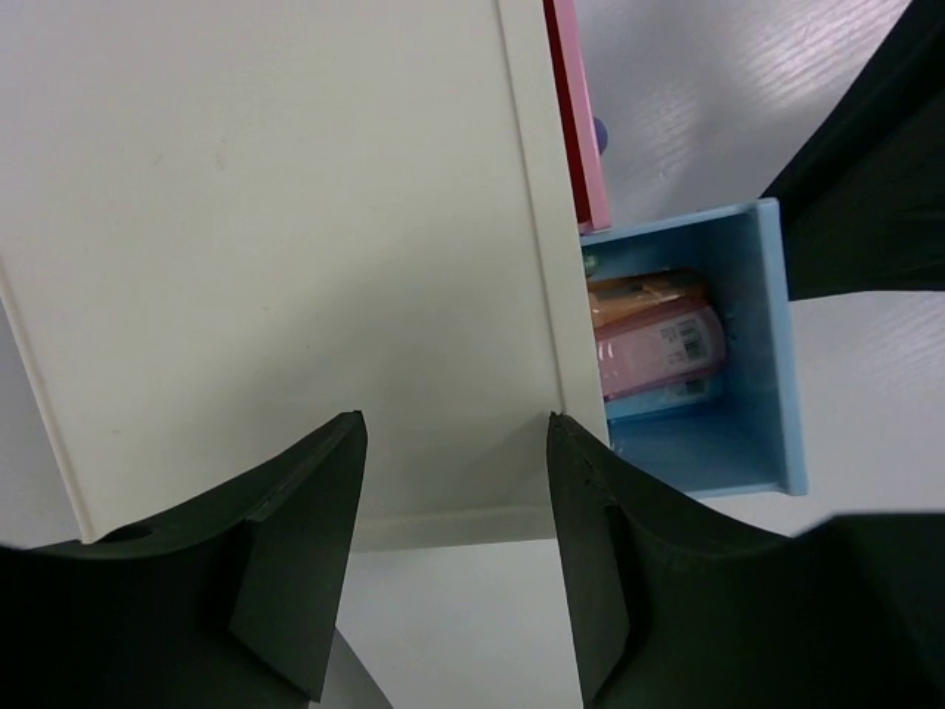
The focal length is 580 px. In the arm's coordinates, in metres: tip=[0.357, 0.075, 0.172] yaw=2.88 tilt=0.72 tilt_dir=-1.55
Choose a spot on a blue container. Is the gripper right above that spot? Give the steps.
Blue container: at (733, 446)
Where the gripper would land: (457, 420)
Gap right in the picture ≈ 0.077 m
Gap up in the picture ≈ -0.017 m
Picture right, in the arm's axes = (cos(yaw), sin(yaw)) = (cos(2.88), sin(2.88)) = (-0.966, 0.259)
Picture up, in the arm's axes = (-sin(yaw), cos(yaw)) = (-0.259, -0.966)
Move = gap right × picture right + gap up × picture up = 0.077 × (-0.966, 0.259) + (-0.017) × (-0.259, -0.966) = (-0.070, 0.036) m
Target = tip + move = (0.357, 0.075) + (-0.070, 0.036) = (0.287, 0.111) m
Distance to move = √((-0.070)² + 0.036²) = 0.079 m
Lined up (within 0.02 m)? 0.079 ≥ 0.02, so no
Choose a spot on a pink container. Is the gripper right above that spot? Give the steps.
Pink container: at (671, 343)
Where the gripper would land: (457, 420)
Gap right in the picture ≈ 0.059 m
Gap up in the picture ≈ 0.013 m
Picture right, in the arm's axes = (cos(yaw), sin(yaw)) = (cos(2.88), sin(2.88)) = (-0.966, 0.259)
Picture up, in the arm's axes = (-sin(yaw), cos(yaw)) = (-0.259, -0.966)
Move = gap right × picture right + gap up × picture up = 0.059 × (-0.966, 0.259) + 0.013 × (-0.259, -0.966) = (-0.060, 0.003) m
Target = tip + move = (0.357, 0.075) + (-0.060, 0.003) = (0.297, 0.078) m
Distance to move = √((-0.060)² + 0.003²) = 0.060 m
Lined up (within 0.02 m)? 0.060 ≥ 0.02, so no
